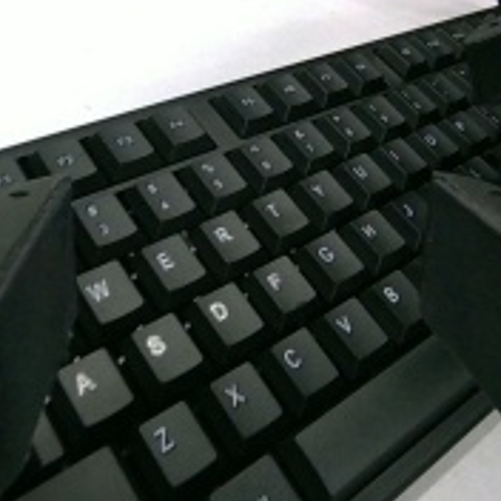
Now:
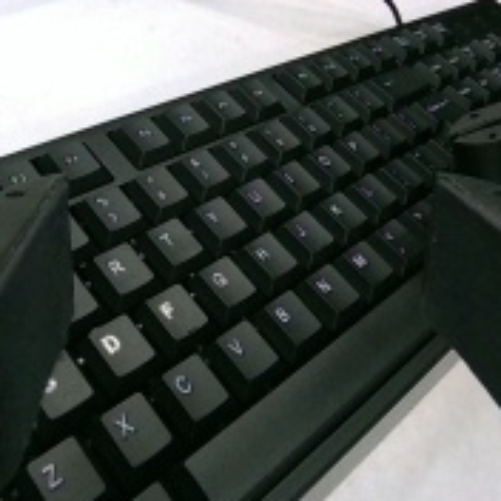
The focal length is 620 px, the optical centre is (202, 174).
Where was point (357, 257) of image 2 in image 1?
hidden
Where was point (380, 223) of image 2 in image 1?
hidden
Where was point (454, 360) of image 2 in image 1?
out of view
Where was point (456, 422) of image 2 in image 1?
out of view
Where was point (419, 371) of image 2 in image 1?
hidden
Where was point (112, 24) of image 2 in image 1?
out of view
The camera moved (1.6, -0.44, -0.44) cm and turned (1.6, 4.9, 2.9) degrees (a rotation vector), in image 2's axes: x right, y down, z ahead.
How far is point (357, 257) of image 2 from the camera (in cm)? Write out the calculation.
Same point in image 1: hidden, so can't triangulate
Depth ≈ 20.2 cm
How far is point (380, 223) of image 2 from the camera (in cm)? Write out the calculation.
Same point in image 1: hidden, so can't triangulate
Depth ≈ 22.2 cm
